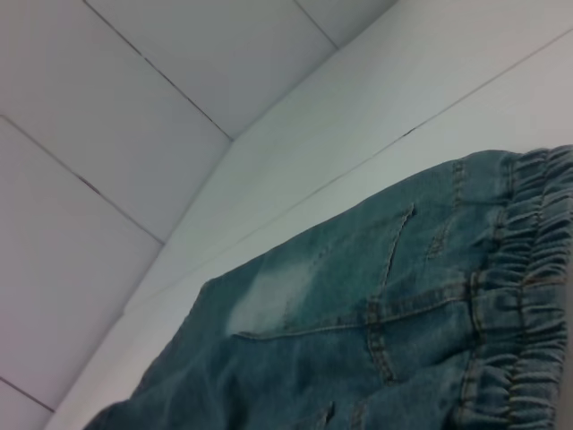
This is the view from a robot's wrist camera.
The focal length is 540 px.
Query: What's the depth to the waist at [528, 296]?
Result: The depth at the waist at [528, 296] is 27.4 cm.
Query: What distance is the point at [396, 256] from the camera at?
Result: The depth at the point at [396, 256] is 39.8 cm.
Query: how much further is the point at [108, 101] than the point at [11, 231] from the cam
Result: Subtracting the depth of the point at [11, 231] from that of the point at [108, 101] gives 22.6 cm.
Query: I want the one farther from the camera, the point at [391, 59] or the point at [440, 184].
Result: Of the point at [391, 59] and the point at [440, 184], the camera is farther from the point at [391, 59].
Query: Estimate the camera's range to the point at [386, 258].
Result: The distance between the lens and the point at [386, 258] is 40.7 cm.
